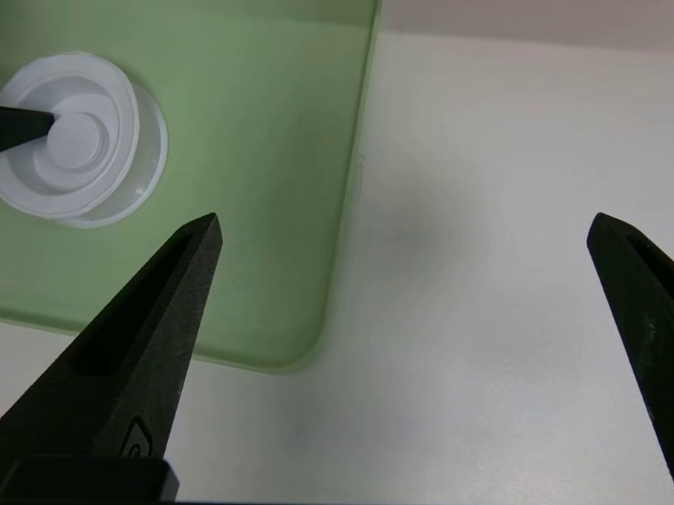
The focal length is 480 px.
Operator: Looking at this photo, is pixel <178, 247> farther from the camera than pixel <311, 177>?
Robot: no
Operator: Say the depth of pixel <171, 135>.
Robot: 328 millimeters
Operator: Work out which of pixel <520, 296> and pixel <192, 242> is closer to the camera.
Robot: pixel <192, 242>
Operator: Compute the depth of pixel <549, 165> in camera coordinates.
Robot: 285 millimeters
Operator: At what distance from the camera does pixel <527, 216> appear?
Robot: 282 millimeters
